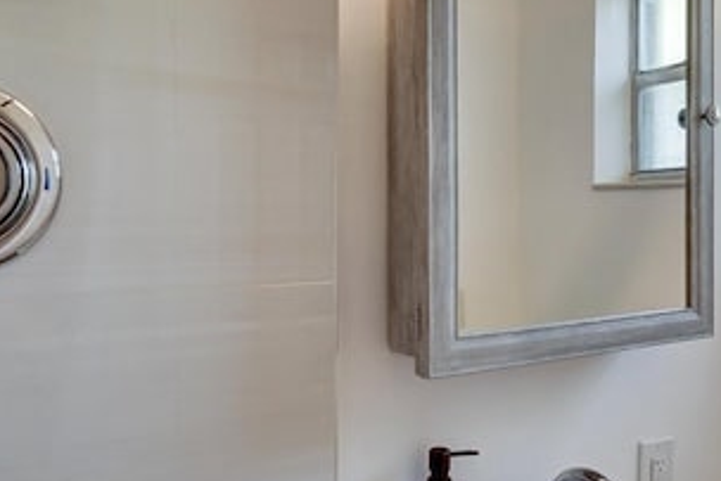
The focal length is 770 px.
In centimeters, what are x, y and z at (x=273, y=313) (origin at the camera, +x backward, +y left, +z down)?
(-85, 9, 8)

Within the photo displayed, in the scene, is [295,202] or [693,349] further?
[693,349]

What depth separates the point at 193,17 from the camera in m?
0.80

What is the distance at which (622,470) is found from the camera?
1119 mm

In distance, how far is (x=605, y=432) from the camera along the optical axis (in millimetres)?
1100

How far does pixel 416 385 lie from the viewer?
961mm

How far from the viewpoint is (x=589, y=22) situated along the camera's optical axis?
40.6 inches

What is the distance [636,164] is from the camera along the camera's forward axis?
1073 millimetres

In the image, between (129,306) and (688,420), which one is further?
(688,420)

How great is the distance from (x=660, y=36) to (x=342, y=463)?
740mm

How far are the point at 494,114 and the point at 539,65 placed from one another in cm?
11

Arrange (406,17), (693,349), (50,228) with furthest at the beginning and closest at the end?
(693,349) > (406,17) > (50,228)

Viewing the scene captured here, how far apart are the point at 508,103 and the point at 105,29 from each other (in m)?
0.46

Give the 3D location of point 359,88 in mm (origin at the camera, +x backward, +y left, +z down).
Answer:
(-916, -2, -179)

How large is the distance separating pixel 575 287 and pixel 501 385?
16 centimetres

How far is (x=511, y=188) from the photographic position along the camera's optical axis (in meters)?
0.96

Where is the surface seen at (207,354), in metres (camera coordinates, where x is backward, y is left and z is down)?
(-0.82, 0.15, 0.12)

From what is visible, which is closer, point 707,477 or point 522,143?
point 522,143

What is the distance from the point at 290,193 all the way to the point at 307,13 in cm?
20

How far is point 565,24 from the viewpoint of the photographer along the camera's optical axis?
3.32 ft

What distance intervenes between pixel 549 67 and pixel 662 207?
28 centimetres

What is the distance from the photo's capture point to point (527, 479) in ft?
3.40

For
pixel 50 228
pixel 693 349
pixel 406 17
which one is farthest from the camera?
pixel 693 349
